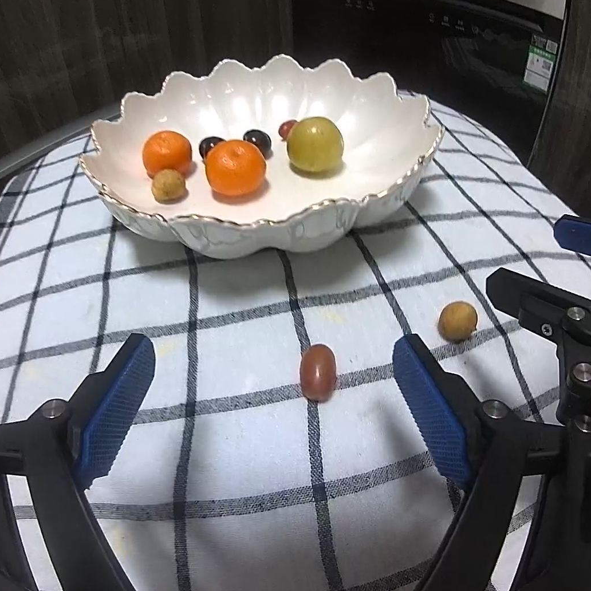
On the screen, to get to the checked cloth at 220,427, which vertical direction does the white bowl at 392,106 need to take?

down

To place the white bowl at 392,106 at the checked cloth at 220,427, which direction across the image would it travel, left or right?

left

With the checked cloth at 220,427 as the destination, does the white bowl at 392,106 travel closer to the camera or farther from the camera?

closer

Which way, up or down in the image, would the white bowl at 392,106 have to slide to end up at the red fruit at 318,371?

down

